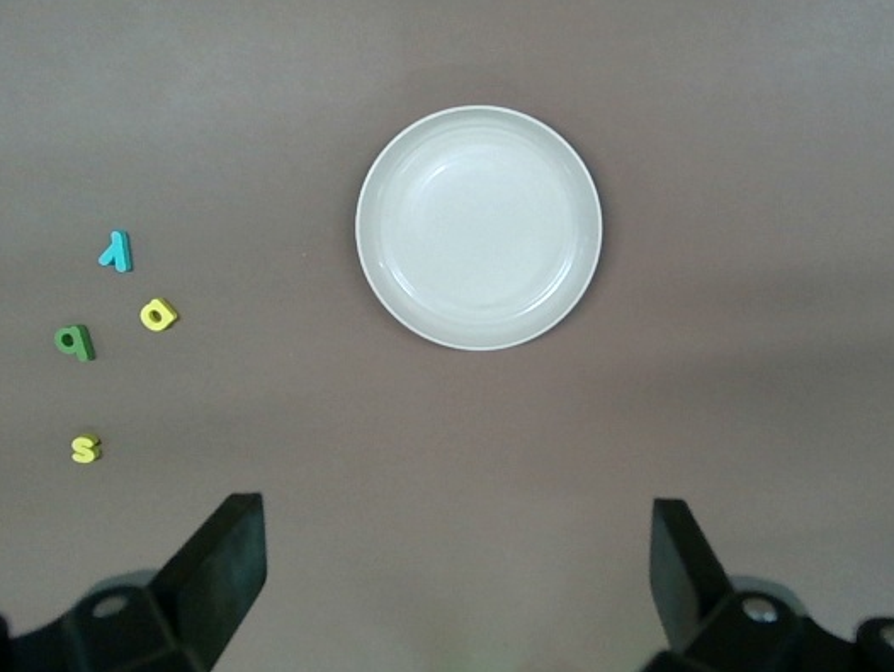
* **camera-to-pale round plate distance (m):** 0.550
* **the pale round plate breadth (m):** 0.199
